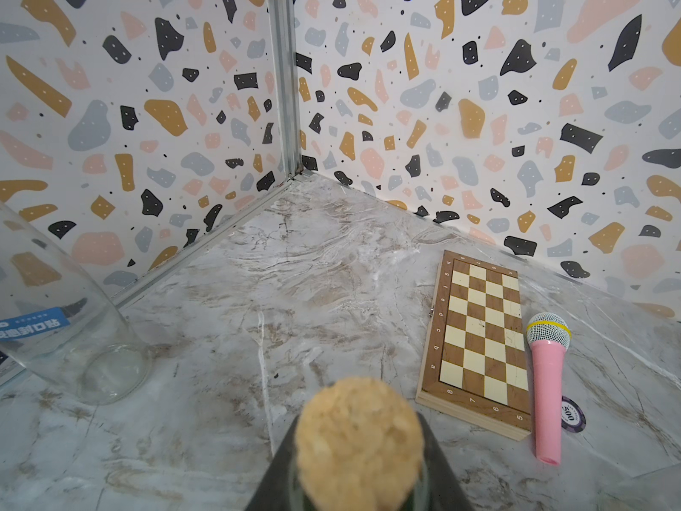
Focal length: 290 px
> Tell me if the cork at pixel x=359, y=437 is beyond 4 centimeters from the camera. Answer in JSON.
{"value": true}
> By what amount is the spot at x=216, y=187 deeper than the spot at x=310, y=413? (in centimetres) Roughly is fine. Answer in JSON.
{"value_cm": 49}
> Find the depth of the spot at x=105, y=403. (in centimetres) Roughly is fine. Answer in JSON.
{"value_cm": 32}
> What's the depth of the spot at x=630, y=231 in this frame? (in centimetres) Roughly is fine. Answer in JSON.
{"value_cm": 42}
> I'm wondering how far the cork at pixel x=359, y=437 is from the spot at x=255, y=404. (in centimetres) Roughly is fine. Answer in JSON.
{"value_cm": 30}
> What depth does the camera see the spot at x=214, y=488 at? (in centimetres) Roughly is fine. Answer in JSON.
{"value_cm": 27}
> From the camera, how far is the spot at x=29, y=460? (in centimetres) Roughly is fine. Answer in JSON.
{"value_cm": 29}
> Find the depth of the spot at x=255, y=404. (in centimetres) Roughly is fine. Answer in JSON.
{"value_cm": 32}
